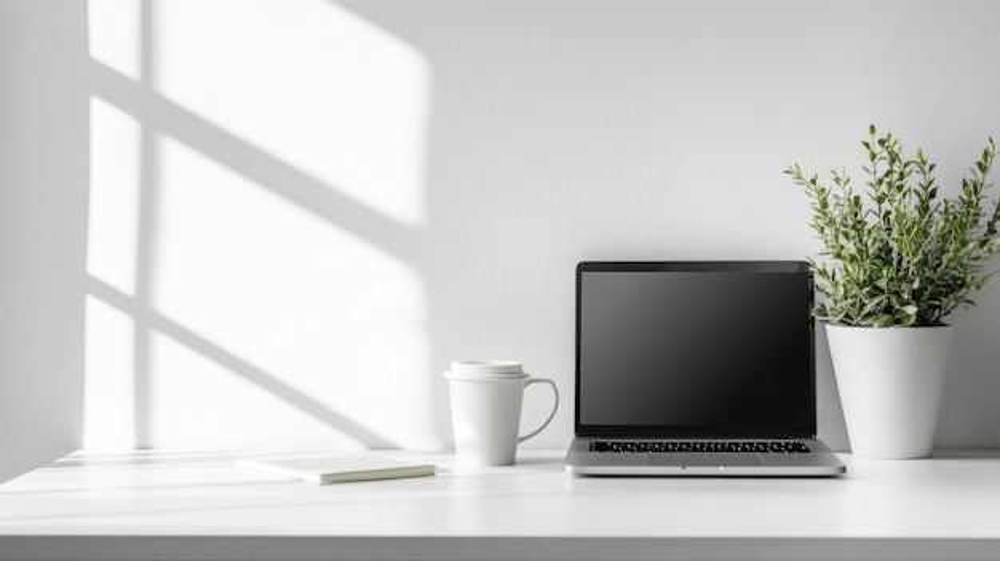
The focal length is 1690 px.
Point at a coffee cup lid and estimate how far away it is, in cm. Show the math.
Pixel: (486, 370)
Edges: (444, 373), (523, 370)
Span in pixels = sqrt((523 - 444)**2 + (373 - 370)**2) = 79 px
Physical span ~ 9.8 cm
Depth = focal length * physical span / span in pixels = 1690 * 9.8 / 79 = 209.6 cm
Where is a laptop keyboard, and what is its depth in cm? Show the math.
Pixel: (700, 446)
Edges: (591, 446), (807, 446)
Span in pixels = 807 - 591 = 216 px
Physical span ~ 27.0 cm
Depth = focal length * physical span / span in pixels = 1690 * 27.0 / 216 = 211.2 cm
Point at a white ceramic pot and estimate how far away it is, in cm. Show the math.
Pixel: (890, 387)
Edges: (887, 328), (895, 459)
Span in pixels = sqrt((895 - 887)**2 + (459 - 328)**2) = 131 px
Physical span ~ 16.6 cm
Depth = focal length * physical span / span in pixels = 1690 * 16.6 / 131 = 214.2 cm
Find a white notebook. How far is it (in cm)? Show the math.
Pixel: (339, 467)
Edges: (237, 464), (433, 470)
Span in pixels = sqrt((433 - 237)**2 + (470 - 464)**2) = 196 px
Physical span ~ 23.6 cm
Depth = focal length * physical span / span in pixels = 1690 * 23.6 / 196 = 203.5 cm
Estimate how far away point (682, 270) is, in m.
2.24
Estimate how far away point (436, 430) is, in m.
2.29
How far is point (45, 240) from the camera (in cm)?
229.4
